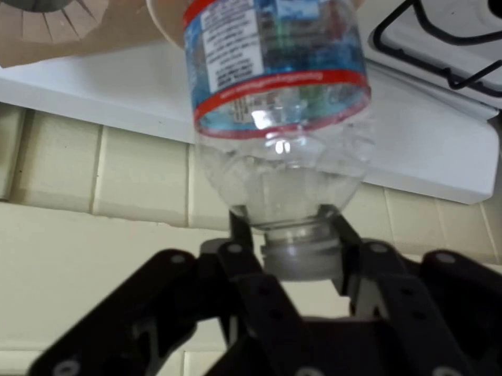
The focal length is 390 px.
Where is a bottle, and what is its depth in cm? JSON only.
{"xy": [279, 88], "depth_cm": 12.1}
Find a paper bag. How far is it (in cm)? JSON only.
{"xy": [22, 37], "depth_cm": 20.7}
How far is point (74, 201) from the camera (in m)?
0.318
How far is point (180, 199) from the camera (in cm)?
35.5
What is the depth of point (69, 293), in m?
0.278
